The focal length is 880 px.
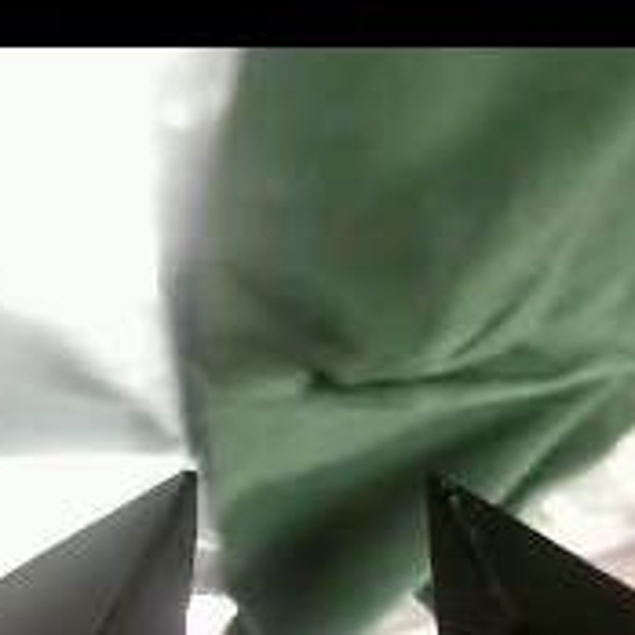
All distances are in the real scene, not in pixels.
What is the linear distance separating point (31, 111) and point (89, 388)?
0.218 feet

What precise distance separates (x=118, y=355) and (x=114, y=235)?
0.108 ft

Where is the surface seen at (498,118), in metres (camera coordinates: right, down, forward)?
(0.033, -0.036, 0.162)

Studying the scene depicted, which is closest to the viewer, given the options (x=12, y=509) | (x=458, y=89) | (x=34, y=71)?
(x=34, y=71)

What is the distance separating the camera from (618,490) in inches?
15.77

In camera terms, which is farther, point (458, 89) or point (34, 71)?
point (458, 89)

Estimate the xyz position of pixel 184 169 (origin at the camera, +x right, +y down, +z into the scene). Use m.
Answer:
(-0.021, -0.023, 0.139)

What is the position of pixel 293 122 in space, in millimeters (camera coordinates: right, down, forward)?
(-4, -31, 140)

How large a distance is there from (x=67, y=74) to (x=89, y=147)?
0.49 inches

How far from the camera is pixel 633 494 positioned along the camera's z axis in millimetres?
419

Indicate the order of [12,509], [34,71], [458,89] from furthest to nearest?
[12,509]
[458,89]
[34,71]

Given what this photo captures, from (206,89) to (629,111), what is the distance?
9.3 cm

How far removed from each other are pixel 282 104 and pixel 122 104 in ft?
0.081

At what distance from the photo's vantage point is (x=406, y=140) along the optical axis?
15.5 cm

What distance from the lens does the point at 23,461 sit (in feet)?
0.600

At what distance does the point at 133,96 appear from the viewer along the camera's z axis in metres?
0.125

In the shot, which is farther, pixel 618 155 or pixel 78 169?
pixel 618 155

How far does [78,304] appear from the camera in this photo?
0.500ft

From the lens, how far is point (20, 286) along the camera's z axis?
14.4 cm

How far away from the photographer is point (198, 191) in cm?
14.4

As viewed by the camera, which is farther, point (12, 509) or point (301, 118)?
point (12, 509)

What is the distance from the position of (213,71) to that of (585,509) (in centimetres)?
32.6

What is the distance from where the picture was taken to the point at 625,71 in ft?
0.551
